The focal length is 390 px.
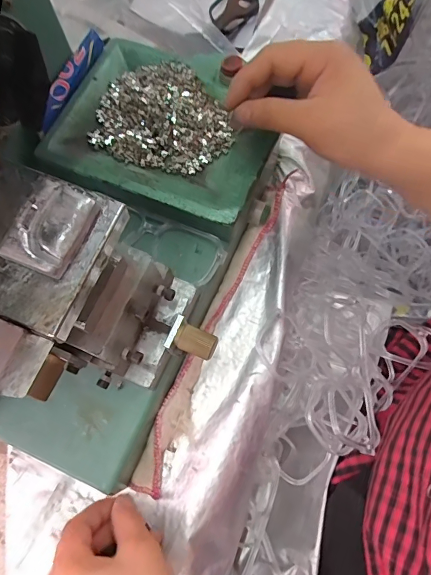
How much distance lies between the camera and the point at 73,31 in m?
0.534

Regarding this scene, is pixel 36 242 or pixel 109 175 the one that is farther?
pixel 109 175

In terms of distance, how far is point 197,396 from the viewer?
34.7 cm

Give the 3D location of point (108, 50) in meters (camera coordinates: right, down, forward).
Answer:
(-0.109, -0.241, 0.399)

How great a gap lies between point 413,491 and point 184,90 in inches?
14.88

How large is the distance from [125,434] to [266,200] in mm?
258

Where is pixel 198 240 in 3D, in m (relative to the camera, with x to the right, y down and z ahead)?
(-0.015, -0.041, 0.346)

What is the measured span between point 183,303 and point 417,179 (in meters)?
0.205

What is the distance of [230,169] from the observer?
34.9cm

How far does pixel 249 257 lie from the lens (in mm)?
386

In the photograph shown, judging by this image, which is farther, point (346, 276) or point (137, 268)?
point (346, 276)

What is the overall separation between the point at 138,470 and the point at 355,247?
0.474m

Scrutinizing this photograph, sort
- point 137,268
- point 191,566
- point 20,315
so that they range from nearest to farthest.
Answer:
point 20,315 → point 137,268 → point 191,566

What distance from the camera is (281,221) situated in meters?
0.391

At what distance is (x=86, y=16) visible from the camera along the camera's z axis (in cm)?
53.5

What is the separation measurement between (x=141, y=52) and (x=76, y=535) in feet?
1.412

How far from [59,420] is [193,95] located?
31.1 cm

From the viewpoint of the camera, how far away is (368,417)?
0.358 meters

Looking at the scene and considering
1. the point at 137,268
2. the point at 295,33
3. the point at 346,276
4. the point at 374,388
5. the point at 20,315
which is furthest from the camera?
the point at 346,276

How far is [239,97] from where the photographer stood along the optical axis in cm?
29.8

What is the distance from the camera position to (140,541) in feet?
0.850

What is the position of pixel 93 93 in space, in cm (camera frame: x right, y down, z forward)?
(-11.8, -18.9, 38.3)

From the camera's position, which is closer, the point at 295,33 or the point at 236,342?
the point at 236,342
